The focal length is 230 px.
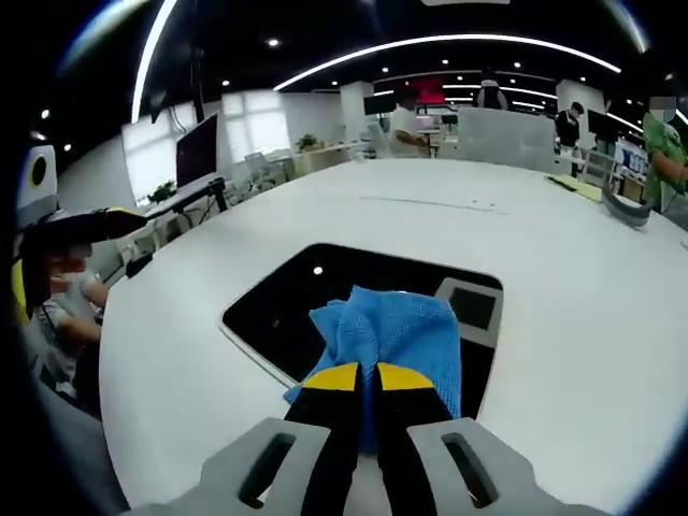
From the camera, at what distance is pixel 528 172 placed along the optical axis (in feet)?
1.907

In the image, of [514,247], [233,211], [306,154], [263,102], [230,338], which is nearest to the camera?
[230,338]

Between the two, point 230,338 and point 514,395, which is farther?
point 230,338

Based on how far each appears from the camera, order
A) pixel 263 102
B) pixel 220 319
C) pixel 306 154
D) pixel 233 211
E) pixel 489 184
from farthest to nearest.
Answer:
pixel 263 102 → pixel 306 154 → pixel 233 211 → pixel 489 184 → pixel 220 319

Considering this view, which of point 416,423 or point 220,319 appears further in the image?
point 220,319

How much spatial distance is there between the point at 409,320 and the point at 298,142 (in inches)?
170.21

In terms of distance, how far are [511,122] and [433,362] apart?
1.024 metres

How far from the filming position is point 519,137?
642 mm

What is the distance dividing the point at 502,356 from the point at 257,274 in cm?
26.1

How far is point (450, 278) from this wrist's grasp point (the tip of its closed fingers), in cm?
10.3

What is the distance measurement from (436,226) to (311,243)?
17.3 centimetres

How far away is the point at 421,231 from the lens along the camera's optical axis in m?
0.284

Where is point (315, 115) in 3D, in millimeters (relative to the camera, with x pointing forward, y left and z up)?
(4737, 1074, 3739)

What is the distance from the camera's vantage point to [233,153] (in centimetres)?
358.1

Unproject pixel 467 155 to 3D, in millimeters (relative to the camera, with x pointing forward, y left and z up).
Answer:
(809, -469, 466)

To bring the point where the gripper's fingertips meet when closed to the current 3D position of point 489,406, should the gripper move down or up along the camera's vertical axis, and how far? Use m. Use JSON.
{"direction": "down", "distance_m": 0.025}

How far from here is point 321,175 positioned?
2.701ft

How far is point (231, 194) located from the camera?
3371mm

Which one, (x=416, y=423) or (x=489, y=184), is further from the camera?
(x=489, y=184)

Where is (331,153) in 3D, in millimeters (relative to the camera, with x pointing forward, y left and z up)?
(3522, 453, 1893)

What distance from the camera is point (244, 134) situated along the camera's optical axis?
3641mm

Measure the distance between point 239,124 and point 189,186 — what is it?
424.0 centimetres

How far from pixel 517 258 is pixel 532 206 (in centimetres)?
21.1

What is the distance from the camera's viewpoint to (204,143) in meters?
0.540

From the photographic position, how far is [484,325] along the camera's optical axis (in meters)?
0.138

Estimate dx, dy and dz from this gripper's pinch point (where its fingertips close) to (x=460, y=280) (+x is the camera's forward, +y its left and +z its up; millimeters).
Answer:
(58, -80, 41)

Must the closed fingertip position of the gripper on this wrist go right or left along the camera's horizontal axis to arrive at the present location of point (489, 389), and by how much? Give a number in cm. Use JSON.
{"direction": "right", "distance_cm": 6.6}
